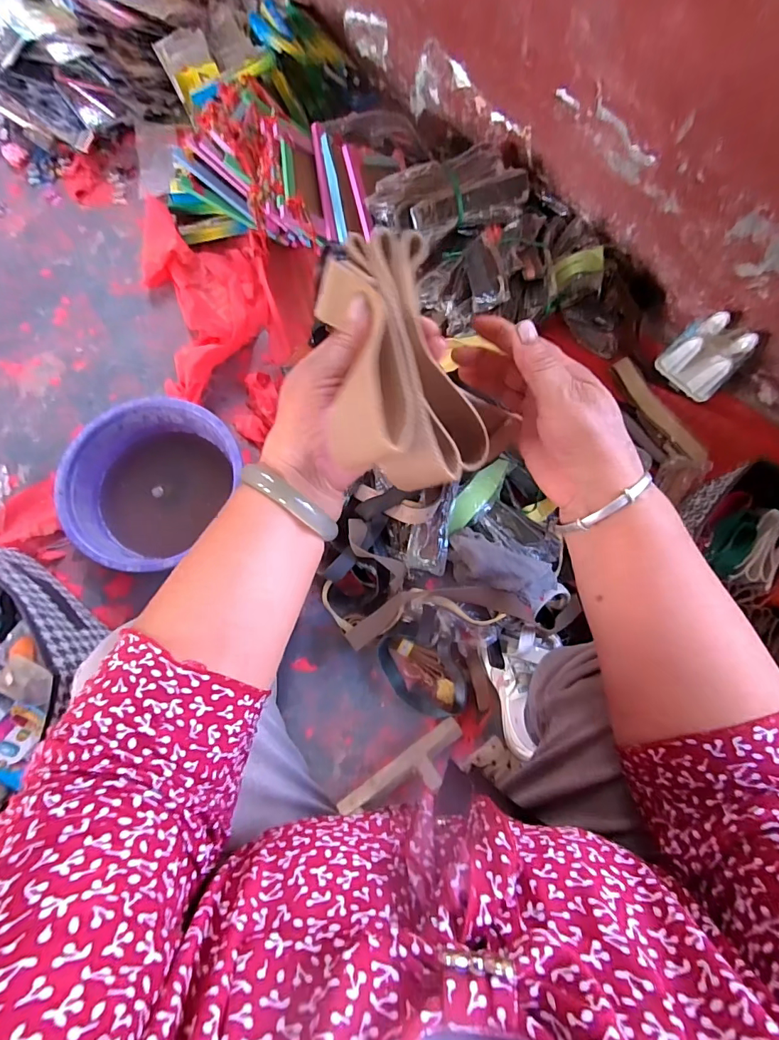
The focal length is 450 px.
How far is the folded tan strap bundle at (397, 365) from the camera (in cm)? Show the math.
Edge pixels: (351, 237), (438, 486)
True size ≈ 15.7 cm
Size in the image = √((438 − 351)² + (486 − 237)²) = 264 px
Depth = focal length × true size ÷ size in the image = 450 × 15.7 ÷ 264 = 26.8 cm
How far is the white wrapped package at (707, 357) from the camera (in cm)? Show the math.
Edge pixels: (666, 381), (732, 315)
True size ≈ 17.8 cm
Size in the image = √((732 − 666)² + (381 − 315)²) = 93 px
Depth = focal length × true size ÷ size in the image = 450 × 17.8 ÷ 93 = 86.1 cm
